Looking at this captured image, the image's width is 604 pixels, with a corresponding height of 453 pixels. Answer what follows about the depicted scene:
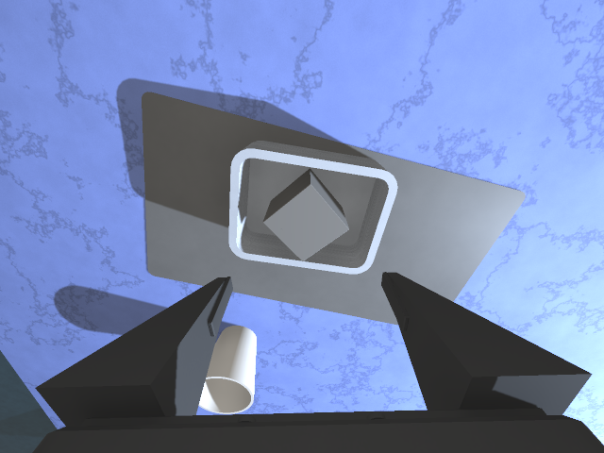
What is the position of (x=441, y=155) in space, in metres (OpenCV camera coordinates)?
(0.133, -0.068, 0.236)

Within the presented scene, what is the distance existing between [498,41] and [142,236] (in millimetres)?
382

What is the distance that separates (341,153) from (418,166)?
7.7 cm

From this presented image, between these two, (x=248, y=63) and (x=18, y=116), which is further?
(x=18, y=116)

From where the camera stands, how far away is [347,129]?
0.228 metres

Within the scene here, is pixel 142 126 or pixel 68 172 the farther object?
pixel 68 172

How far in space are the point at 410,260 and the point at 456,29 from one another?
21.5 centimetres

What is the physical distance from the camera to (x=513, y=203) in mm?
255

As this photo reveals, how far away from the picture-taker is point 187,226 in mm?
274

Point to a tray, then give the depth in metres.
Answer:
(347, 190), 0.249 metres

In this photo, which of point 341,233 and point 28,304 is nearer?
point 341,233

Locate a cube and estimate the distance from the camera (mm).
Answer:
(306, 216), 206 mm

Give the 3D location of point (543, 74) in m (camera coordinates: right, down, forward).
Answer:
(0.200, -0.126, 0.206)

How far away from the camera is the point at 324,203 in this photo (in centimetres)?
20.0

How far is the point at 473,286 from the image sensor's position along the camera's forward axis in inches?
12.03

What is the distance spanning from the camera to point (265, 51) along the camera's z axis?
202 millimetres

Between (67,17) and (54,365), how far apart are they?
47.8 cm

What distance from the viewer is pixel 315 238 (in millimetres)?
215

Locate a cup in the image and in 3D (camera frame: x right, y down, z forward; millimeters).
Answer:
(234, 367), at (-77, 161, 283)

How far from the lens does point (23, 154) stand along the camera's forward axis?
24.3 centimetres
